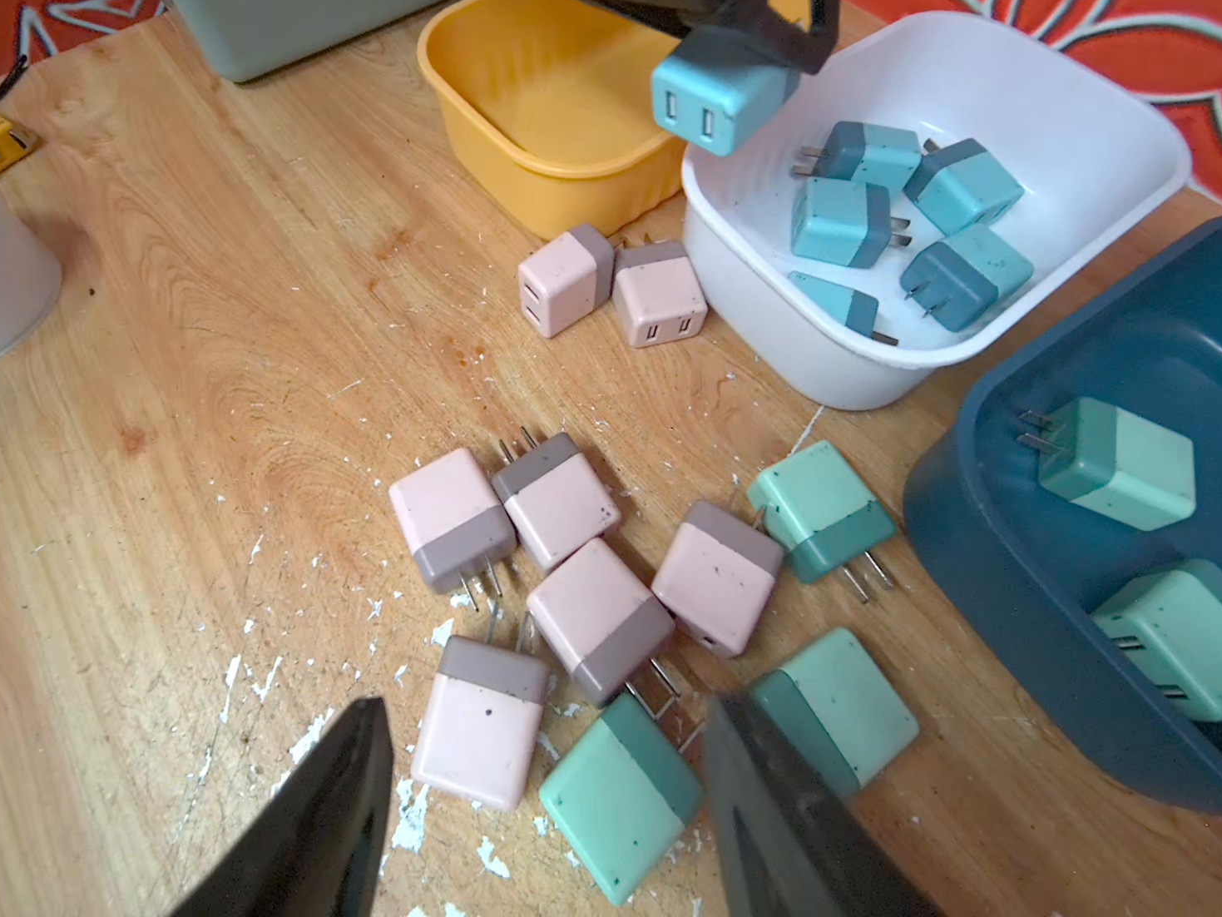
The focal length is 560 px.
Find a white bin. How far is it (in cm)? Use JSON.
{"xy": [950, 76], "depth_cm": 37.4}
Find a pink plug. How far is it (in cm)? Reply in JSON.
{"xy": [567, 274], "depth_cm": 27.9}
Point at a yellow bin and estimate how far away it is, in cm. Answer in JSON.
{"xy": [534, 66], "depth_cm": 40.0}
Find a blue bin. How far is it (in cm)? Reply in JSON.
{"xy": [1177, 325], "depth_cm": 30.0}
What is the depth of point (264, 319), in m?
0.32
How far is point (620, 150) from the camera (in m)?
0.38
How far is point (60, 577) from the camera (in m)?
0.25
